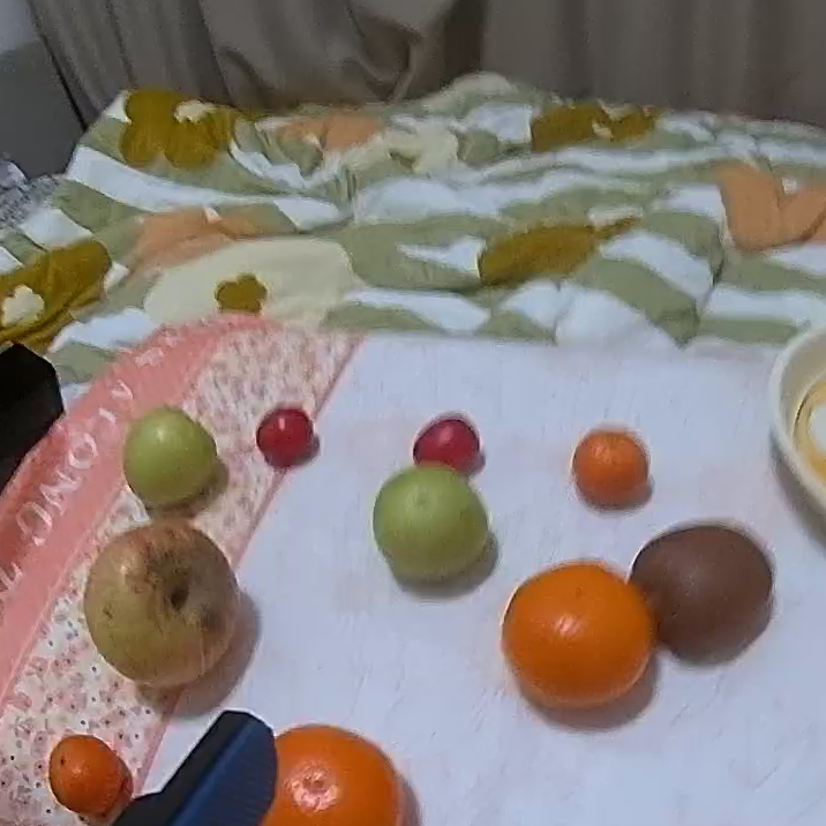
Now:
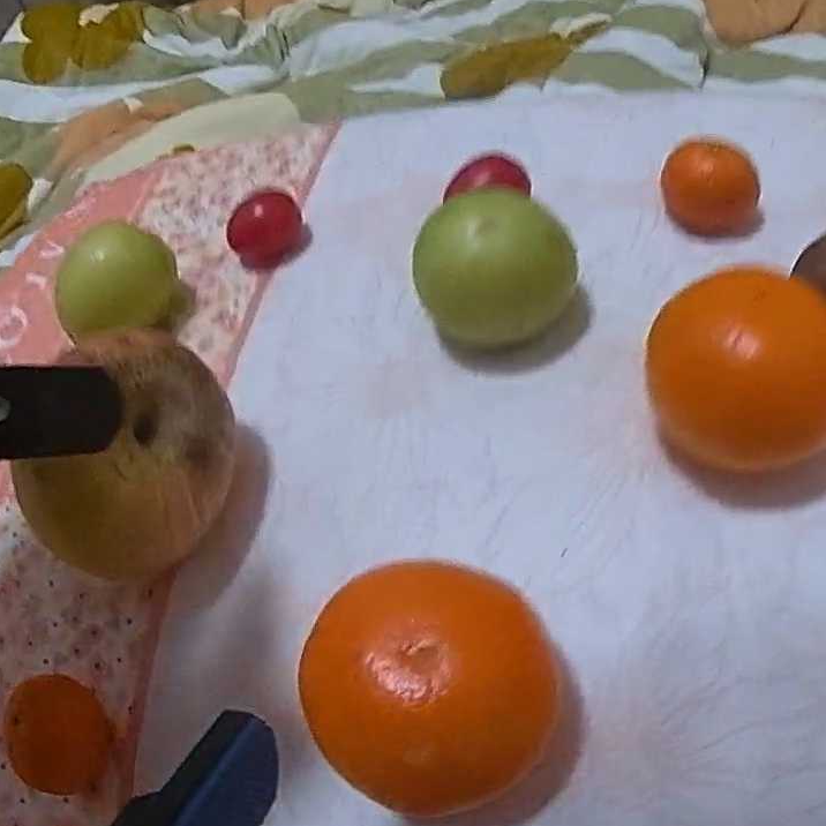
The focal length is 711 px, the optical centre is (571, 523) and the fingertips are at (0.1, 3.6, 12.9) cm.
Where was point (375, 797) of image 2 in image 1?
out of view
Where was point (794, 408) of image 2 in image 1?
[597, 669]
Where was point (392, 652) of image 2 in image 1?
[301, 778]
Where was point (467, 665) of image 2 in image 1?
[343, 795]
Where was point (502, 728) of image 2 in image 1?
out of view
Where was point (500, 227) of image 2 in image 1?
[430, 504]
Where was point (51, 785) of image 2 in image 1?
[74, 805]
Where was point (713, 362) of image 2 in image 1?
[542, 634]
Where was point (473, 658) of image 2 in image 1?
[348, 792]
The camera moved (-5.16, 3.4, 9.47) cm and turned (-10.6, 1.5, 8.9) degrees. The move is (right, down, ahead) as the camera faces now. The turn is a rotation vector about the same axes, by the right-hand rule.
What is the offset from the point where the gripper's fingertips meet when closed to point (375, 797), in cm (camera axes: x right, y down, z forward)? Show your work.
Match in image 1: out of view, so can't triangulate
Depth by eye ≈ 14.2 cm
Right of the camera ≈ -4.3 cm
Down from the camera ≈ 5.9 cm
From the fingertips = (right, down, depth) - fingertips = (-4.3, 5.9, 14.2) - (0.1, 3.6, 12.9) = (-4.4, 2.3, 1.3) cm
Between the fingers? no
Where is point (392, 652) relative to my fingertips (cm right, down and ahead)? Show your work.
Match in image 1: (301, 778)
Lens distortion: too large to triangulate
Depth by eye ≈ 13.8 cm
Right of the camera ≈ -3.6 cm
Down from the camera ≈ 2.6 cm
From the fingertips = (right, down, depth) - fingertips = (-3.6, 2.6, 13.8) - (0.1, 3.6, 12.9) = (-3.7, -1.0, 0.9) cm
Between the fingers? maybe
